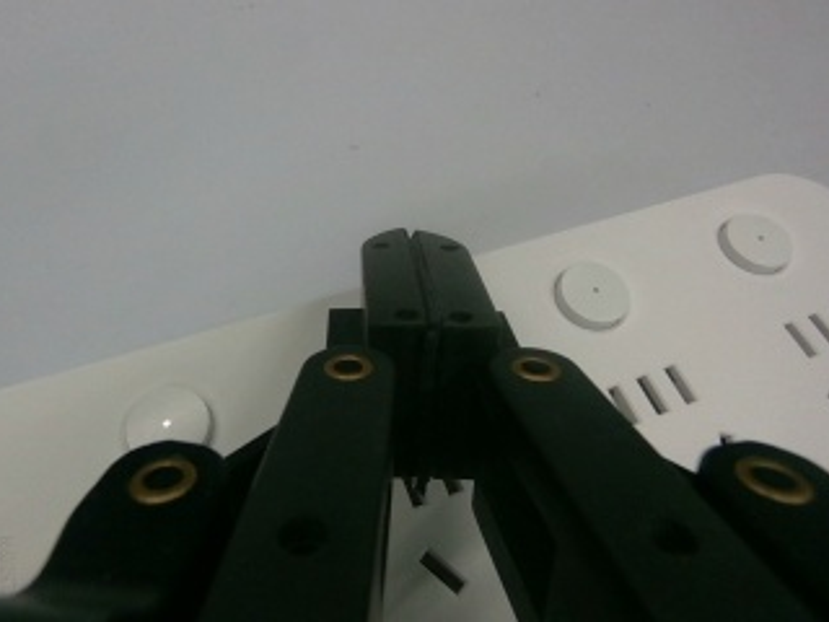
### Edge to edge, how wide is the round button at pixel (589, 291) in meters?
Approximately 0.014 meters.

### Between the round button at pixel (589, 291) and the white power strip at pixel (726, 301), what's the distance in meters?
Approximately 0.030 meters.

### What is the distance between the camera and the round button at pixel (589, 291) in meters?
Approximately 0.114 meters.

